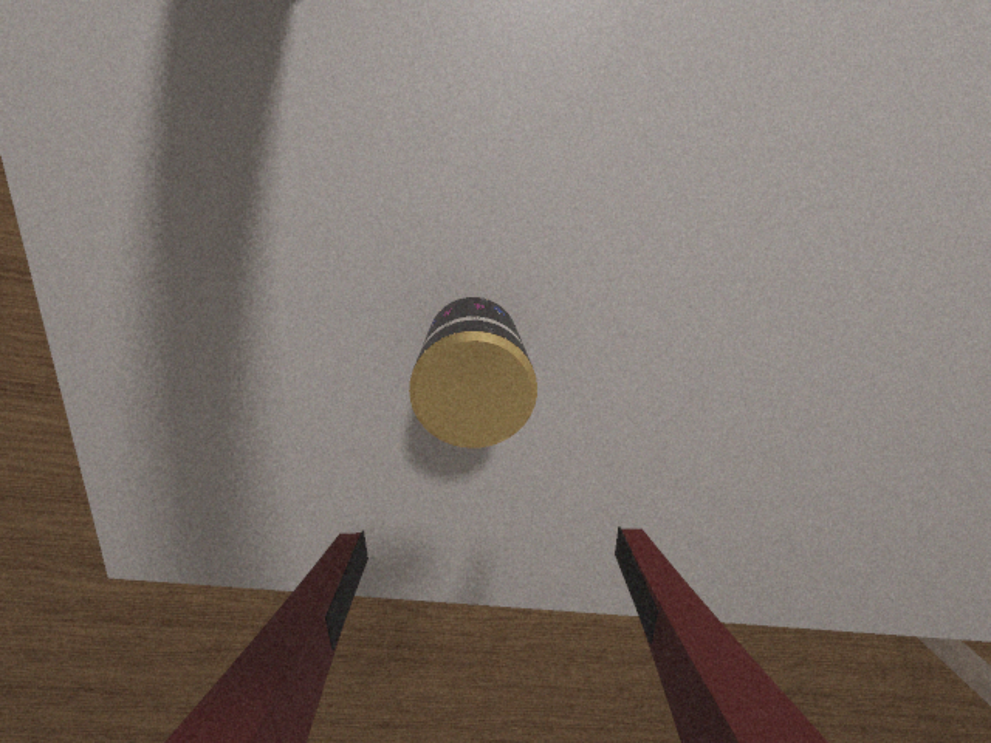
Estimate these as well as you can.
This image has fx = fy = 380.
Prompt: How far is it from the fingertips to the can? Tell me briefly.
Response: Distance from the fingertips to the can: 0.102 metres.

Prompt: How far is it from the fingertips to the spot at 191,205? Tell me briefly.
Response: Distance from the fingertips to the spot at 191,205: 0.312 metres.

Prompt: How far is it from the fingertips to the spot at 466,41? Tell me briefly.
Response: Distance from the fingertips to the spot at 466,41: 0.294 metres.

